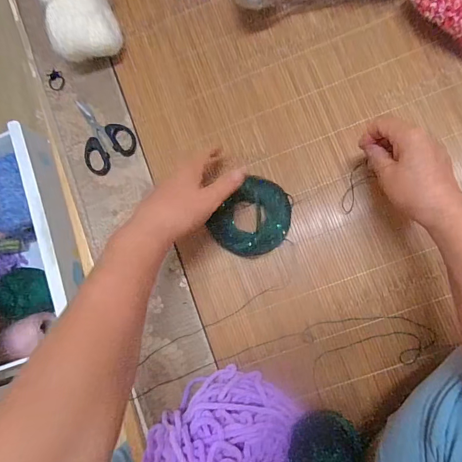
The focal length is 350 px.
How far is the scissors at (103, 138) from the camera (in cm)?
48.6
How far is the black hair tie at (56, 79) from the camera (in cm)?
49.8
